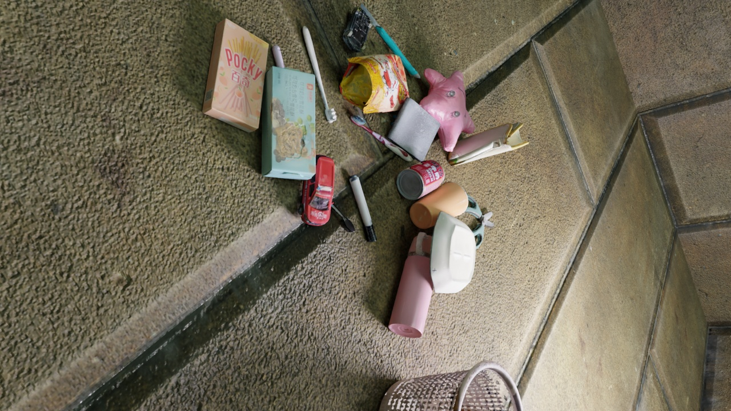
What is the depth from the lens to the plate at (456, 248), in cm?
108.2
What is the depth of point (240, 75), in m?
0.796
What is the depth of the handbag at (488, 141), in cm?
120.4
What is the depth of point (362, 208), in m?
0.967
